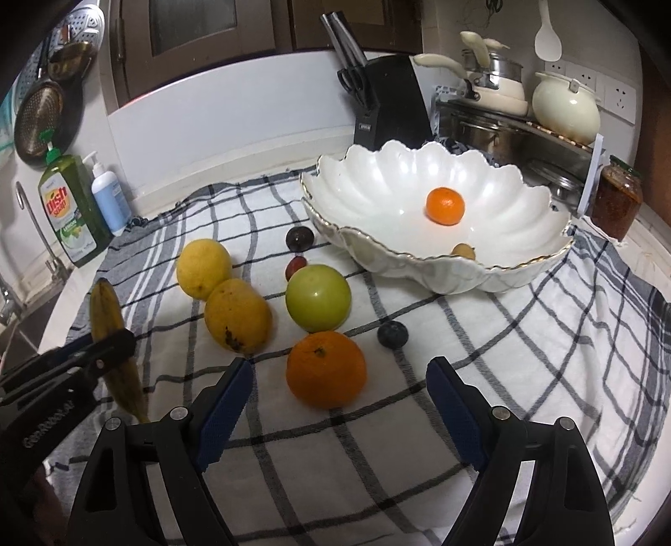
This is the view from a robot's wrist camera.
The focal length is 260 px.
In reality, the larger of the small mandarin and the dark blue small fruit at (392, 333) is the small mandarin.
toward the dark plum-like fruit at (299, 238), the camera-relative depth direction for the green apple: farther
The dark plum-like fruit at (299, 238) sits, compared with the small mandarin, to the left in the photo.
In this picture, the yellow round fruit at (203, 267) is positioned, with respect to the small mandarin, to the left.
